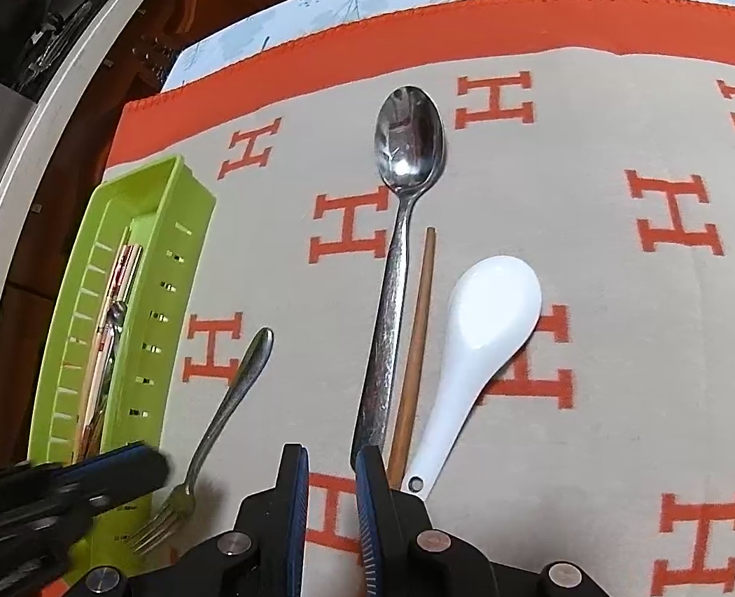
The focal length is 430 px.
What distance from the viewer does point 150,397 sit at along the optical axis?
0.24 metres

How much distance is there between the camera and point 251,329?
9.42 inches

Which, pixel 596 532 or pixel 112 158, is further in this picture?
pixel 112 158

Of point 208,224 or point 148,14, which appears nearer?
point 208,224

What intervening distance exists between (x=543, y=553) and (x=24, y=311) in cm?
51.5

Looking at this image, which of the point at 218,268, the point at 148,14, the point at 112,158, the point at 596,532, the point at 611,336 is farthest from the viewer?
the point at 148,14

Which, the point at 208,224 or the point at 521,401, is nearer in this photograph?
the point at 521,401

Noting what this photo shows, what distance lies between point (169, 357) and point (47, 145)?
0.35m

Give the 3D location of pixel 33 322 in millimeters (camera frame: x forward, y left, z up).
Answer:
(375, 373, -14)

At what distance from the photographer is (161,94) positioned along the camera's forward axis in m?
0.38

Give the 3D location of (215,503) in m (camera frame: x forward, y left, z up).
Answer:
(0.210, 0.085, -0.114)

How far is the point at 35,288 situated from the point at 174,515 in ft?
1.11

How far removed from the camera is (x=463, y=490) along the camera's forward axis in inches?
6.52

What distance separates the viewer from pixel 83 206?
0.45 m

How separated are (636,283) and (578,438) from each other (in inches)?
2.89

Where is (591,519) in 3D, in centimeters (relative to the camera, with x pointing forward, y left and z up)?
(14.0, -9.4, -8.5)

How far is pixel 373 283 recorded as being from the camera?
217 mm

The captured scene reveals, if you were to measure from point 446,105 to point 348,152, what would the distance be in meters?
0.07

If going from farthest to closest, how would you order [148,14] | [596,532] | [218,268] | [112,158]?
[148,14]
[112,158]
[218,268]
[596,532]

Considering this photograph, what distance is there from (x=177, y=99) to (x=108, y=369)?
273 mm

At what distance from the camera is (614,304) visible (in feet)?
0.55

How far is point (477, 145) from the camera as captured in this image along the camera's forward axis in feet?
0.72

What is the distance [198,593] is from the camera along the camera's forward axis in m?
0.06
